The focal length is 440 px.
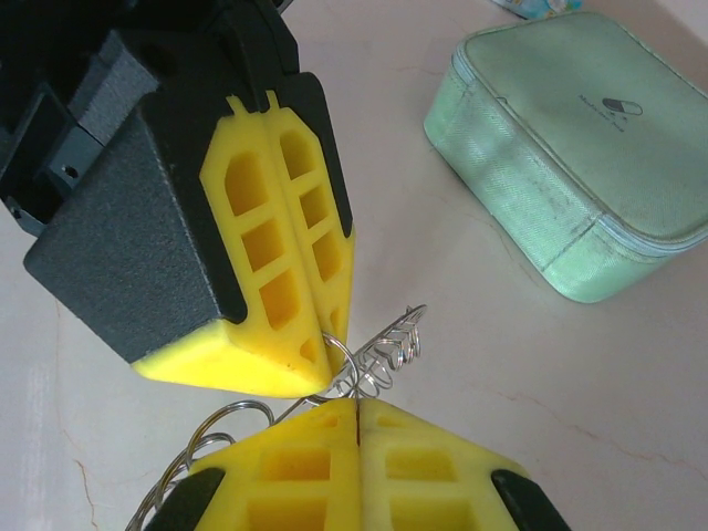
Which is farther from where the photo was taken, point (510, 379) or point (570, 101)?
point (570, 101)

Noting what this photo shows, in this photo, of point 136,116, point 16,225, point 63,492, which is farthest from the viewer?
point 16,225

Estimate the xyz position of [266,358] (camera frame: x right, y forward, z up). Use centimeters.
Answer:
(-1.6, 8.1, -1.8)

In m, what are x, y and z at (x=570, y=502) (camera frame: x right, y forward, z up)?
(0.148, 0.291, -0.160)

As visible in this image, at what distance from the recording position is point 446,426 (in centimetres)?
30.1

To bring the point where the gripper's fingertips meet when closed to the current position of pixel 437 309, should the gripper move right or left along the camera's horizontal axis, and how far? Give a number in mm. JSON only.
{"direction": "right", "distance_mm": 67}

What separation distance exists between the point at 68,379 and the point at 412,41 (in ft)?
1.630

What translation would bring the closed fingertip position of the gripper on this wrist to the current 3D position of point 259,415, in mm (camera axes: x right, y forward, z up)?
(-61, 187, -64)

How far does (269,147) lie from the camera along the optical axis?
0.089 meters

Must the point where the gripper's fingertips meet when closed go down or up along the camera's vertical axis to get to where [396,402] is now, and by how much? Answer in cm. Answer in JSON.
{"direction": "down", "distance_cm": 6.2}

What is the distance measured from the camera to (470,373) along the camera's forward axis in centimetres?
32.4

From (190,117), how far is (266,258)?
0.029 metres

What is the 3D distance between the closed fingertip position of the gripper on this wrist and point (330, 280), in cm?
3.3

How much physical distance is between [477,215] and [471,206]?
0.42 inches

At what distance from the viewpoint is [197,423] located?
271 millimetres

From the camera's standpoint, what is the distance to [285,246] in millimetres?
89

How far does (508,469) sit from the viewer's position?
6.4 cm

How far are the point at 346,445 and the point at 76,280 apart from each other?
60 mm

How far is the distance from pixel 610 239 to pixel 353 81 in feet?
0.986

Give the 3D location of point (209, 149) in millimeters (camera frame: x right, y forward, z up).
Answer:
(-24, 73, 19)

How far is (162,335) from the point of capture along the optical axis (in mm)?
79

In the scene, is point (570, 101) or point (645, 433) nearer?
point (645, 433)

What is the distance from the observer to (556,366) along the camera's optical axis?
34.0cm

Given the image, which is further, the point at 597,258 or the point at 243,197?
the point at 597,258

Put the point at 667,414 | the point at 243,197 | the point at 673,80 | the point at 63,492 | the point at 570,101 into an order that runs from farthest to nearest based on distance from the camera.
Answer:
the point at 673,80
the point at 570,101
the point at 667,414
the point at 63,492
the point at 243,197

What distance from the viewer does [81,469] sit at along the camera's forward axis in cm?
24.8

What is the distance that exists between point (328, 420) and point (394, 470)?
0.051 ft
